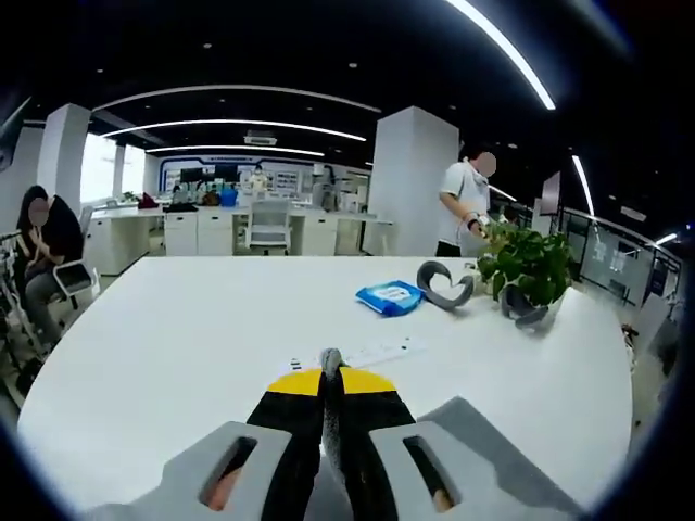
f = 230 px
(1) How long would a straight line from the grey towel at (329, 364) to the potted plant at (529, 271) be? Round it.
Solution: Straight line: 0.7 m.
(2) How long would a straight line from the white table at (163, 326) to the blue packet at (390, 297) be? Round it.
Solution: Straight line: 0.5 m.
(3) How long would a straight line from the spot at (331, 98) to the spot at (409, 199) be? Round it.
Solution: Straight line: 2.2 m.
